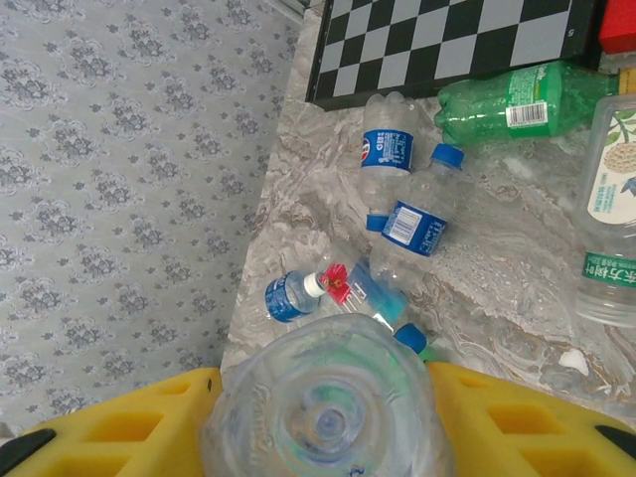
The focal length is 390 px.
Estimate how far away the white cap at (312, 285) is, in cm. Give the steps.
Actual size ~ 3.2 cm
Edge pixels: (306, 275), (319, 297)
Apparent size = sqrt((319 - 306)**2 + (297 - 275)**2) = 26 px
Depth = focal length * actual size / apparent size = 390 * 3.2 / 26 = 48.0 cm
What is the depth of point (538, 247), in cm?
35.0
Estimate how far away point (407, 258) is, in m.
0.40
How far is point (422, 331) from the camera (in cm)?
42.4
